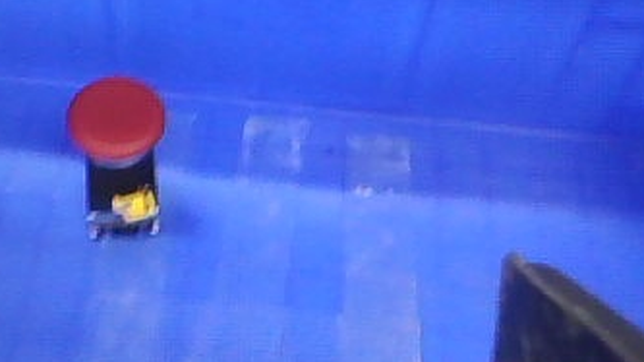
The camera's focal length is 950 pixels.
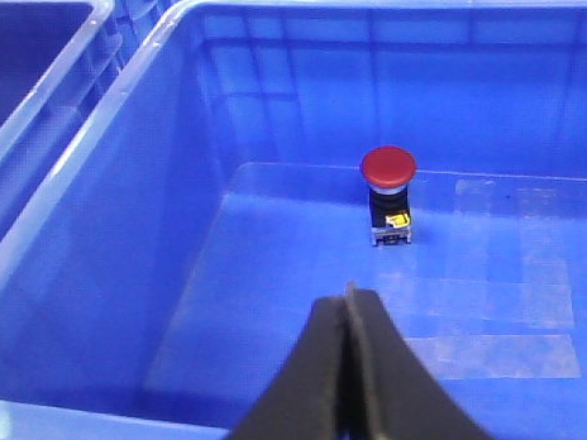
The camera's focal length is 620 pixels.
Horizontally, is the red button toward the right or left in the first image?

Left.

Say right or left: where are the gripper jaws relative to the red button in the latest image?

Left.

